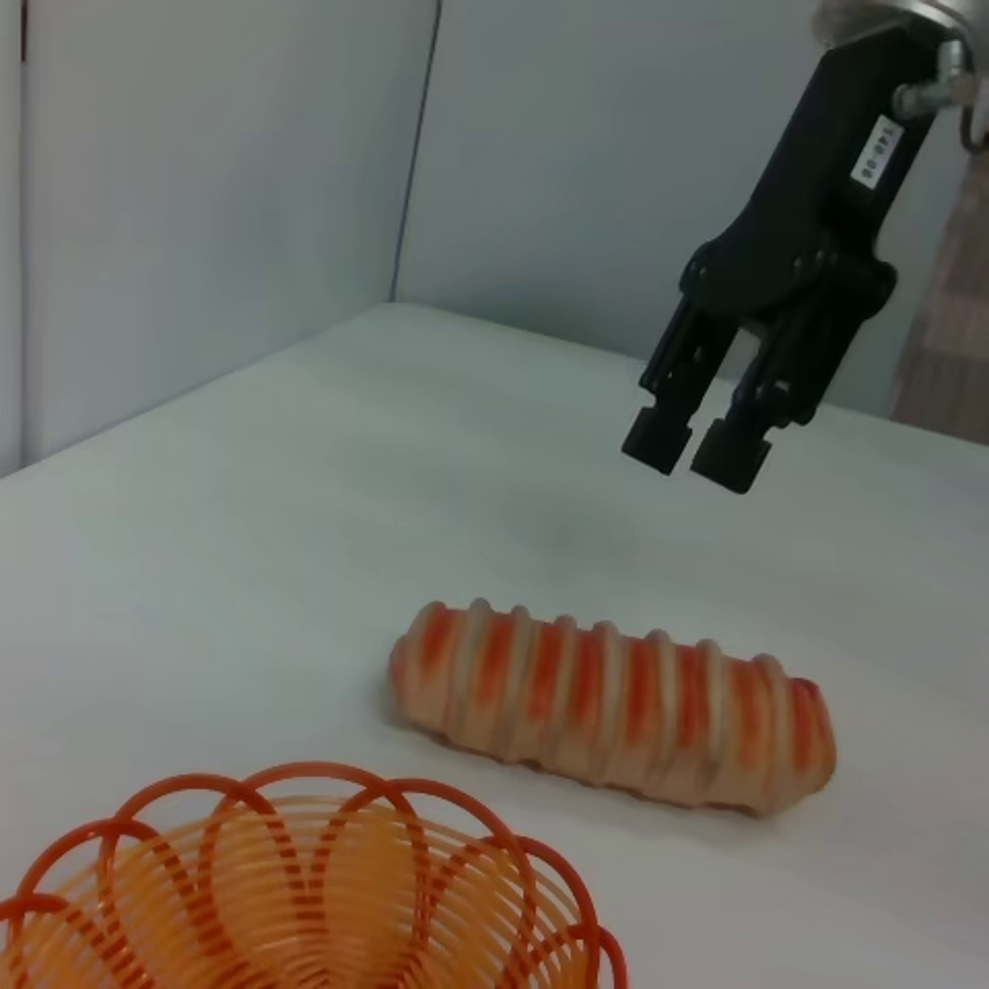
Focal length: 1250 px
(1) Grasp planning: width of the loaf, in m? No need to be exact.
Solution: 0.05 m
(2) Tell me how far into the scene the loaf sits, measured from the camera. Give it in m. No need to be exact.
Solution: 0.40 m
